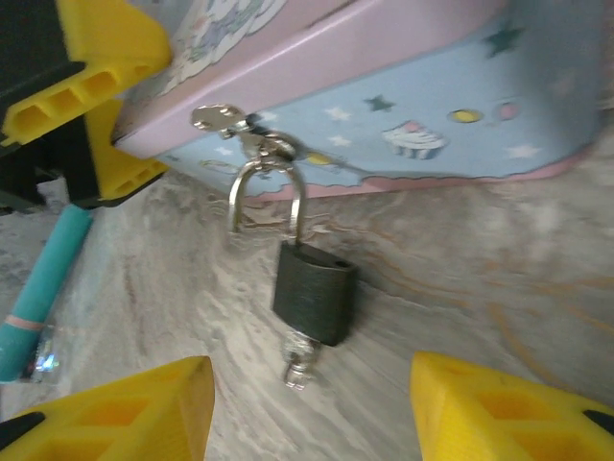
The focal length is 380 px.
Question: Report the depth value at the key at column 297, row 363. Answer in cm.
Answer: 14

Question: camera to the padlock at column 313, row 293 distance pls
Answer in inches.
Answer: 5

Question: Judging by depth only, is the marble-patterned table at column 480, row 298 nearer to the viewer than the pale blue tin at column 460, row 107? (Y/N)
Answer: N

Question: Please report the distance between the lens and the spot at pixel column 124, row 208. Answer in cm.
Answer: 38

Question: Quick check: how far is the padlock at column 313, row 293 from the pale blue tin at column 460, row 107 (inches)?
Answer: 3

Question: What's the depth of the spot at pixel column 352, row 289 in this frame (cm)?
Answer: 14

